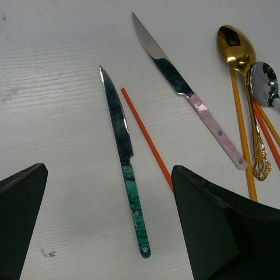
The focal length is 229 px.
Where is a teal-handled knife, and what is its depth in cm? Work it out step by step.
Location: (128, 175)
Endpoints: (108, 75), (149, 257)
Size in pixels = sqrt((149 - 108)^2 + (257 - 75)^2) = 187 px
Physical size ≈ 22.2 cm
Distance from the camera = focal length * physical size / size in pixels = 229 * 22.2 / 187 = 27.2 cm
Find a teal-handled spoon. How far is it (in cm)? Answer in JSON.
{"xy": [266, 82], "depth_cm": 26.4}
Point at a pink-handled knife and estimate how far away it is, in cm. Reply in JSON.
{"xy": [195, 99], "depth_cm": 27.7}
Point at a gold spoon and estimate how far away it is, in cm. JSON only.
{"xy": [236, 43], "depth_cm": 27.3}
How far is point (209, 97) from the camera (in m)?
0.283
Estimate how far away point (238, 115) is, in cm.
28.7
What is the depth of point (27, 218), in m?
0.120
